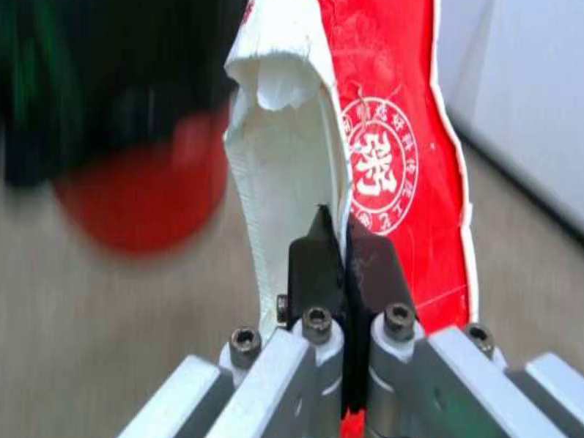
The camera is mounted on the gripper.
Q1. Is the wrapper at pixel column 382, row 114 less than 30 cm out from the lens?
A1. Yep

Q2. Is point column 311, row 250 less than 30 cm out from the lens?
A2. Yep

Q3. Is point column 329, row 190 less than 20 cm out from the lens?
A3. Yep

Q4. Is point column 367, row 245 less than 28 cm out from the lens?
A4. Yep

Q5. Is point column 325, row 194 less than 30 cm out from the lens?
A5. Yep

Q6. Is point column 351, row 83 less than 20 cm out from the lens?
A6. Yep

